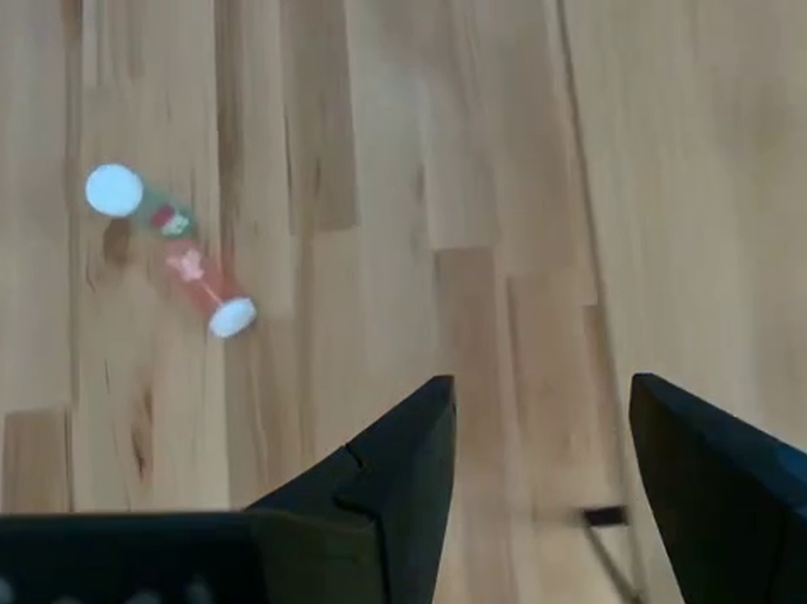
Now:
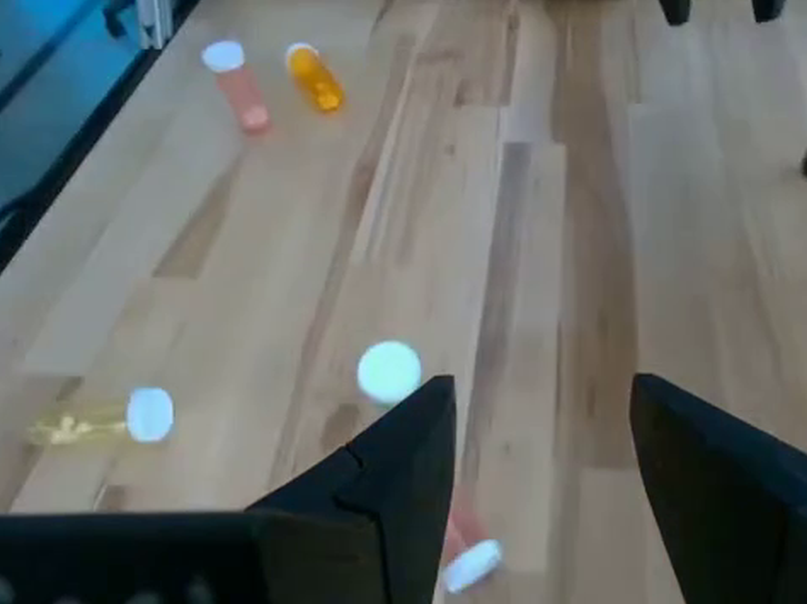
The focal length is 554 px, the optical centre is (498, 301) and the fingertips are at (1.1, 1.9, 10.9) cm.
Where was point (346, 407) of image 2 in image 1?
[115, 223]
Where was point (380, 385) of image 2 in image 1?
[109, 203]
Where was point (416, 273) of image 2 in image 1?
[149, 88]
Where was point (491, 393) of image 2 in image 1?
[235, 188]
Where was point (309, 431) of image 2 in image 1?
[91, 246]
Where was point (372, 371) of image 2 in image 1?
[100, 194]
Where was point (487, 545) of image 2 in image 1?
[237, 304]
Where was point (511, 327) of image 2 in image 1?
[243, 122]
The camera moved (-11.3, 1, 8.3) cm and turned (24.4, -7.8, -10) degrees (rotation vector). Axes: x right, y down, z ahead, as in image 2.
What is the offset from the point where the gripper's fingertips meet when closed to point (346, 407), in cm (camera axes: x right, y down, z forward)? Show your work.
In image 1: (115, 223)
Lens distortion: small
Without the rotation = (115, 223) rotated by (-24.4, 7.8, 10) degrees = (213, 404)
Parallax in x = 213 - 346 = -133 px
Pixels from centre = 213 - 498 = -285 px
Depth = (focal length * move right - pixels from centre * move ahead) / parallax = (554 * (-11.3) - (-285) * 8.3) / (-133) = (-6260.2 - (-2365.5)) / (-133) = -3894.7 / (-133) = 29.3 cm
Right of the camera = (x - centre x) * depth / focal length = (346 - 498) * 29.3 / 554 = -8.0 cm
Down from the camera = (y - centre y) * depth / focal length = (407 - 301) * 29.3 / 554 = 5.6 cm
Offset = (right, down, depth) - fingertips = (-8.0, 5.6, 29.3) - (1.1, 1.9, 10.9) = (-9.1, 3.7, 18.4) cm
Would the fingertips close on that exact spot? no
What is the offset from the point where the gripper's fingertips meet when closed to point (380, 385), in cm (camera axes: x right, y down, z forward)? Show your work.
In image 1: (109, 203)
Lens distortion: small
Without the rotation = (109, 203) rotated by (-24.4, 7.8, 10) degrees = (215, 385)
Parallax in x = 215 - 380 = -165 px
Pixels from centre = 215 - 498 = -283 px
Depth = (focal length * move right - pixels from centre * move ahead) / parallax = (554 * (-11.3) - (-283) * 8.3) / (-165) = (-6260.2 - (-2348.9)) / (-165) = -3911.3 / (-165) = 23.7 cm
Right of the camera = (x - centre x) * depth / focal length = (380 - 498) * 23.7 / 554 = -5.0 cm
Down from the camera = (y - centre y) * depth / focal length = (385 - 301) * 23.7 / 554 = 3.6 cm
Offset = (right, down, depth) - fingertips = (-5.0, 3.6, 23.7) - (1.1, 1.9, 10.9) = (-6.1, 1.7, 12.8) cm
Would the fingertips close on that exact spot? no
